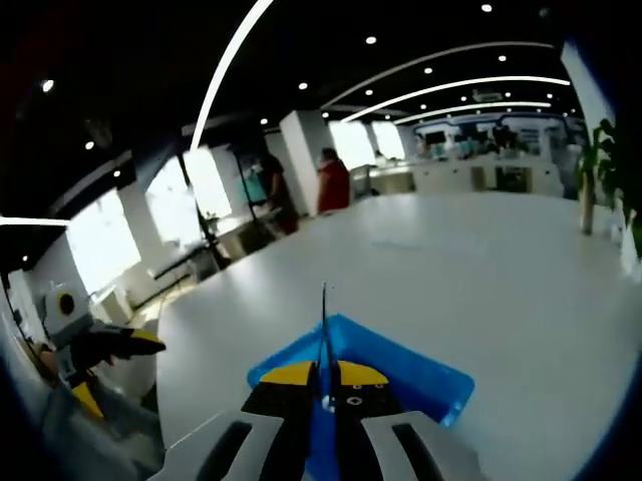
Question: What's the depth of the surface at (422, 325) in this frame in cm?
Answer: 24.3

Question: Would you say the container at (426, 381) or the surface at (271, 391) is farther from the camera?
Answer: container at (426, 381)

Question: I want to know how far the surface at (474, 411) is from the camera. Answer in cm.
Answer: 11.4

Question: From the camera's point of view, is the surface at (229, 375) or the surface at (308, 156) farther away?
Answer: surface at (308, 156)

